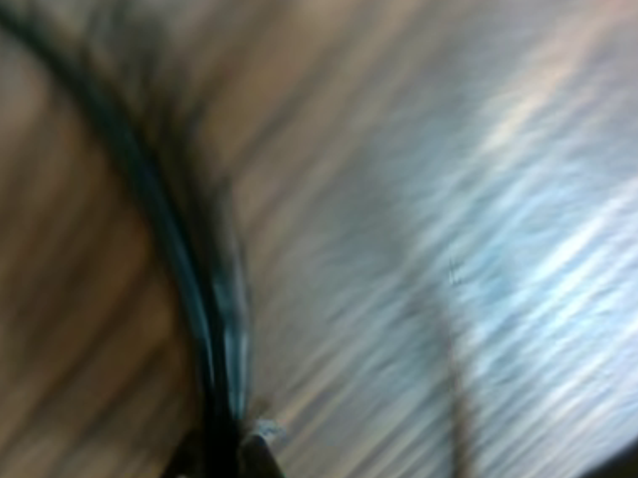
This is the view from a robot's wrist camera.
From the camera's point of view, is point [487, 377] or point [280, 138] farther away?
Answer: point [487, 377]
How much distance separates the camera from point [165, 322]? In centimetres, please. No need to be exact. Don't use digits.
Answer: eight centimetres
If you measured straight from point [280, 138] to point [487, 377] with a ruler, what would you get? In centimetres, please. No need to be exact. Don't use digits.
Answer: six centimetres
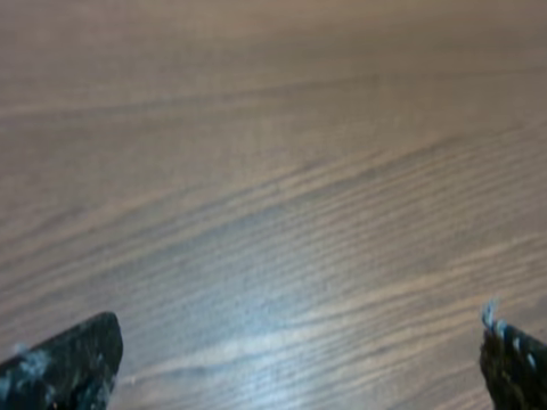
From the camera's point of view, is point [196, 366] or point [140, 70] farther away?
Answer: point [140, 70]
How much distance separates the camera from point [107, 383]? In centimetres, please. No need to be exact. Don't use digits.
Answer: nine centimetres
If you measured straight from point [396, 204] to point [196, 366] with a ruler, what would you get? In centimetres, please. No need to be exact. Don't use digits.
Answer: twenty centimetres
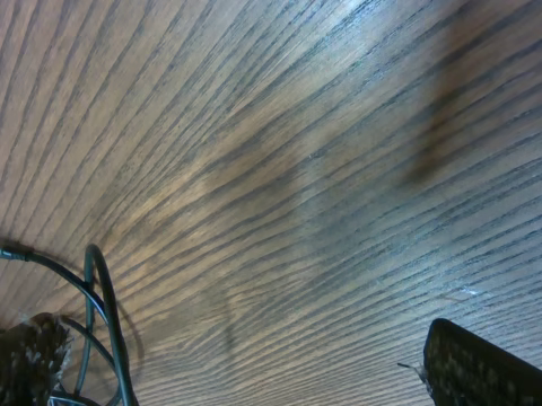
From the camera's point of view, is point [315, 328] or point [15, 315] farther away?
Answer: point [15, 315]
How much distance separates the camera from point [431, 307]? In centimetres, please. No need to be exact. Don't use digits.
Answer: fourteen centimetres
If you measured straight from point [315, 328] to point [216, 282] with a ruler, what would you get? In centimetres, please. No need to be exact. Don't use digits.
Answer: five centimetres
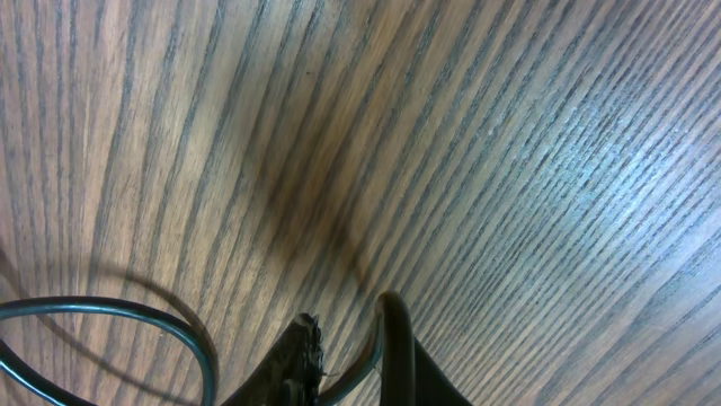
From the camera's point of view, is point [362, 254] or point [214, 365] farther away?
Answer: point [214, 365]
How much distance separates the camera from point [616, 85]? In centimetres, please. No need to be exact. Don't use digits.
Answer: nine centimetres
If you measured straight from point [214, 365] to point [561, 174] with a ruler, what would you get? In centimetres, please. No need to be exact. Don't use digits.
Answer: thirteen centimetres
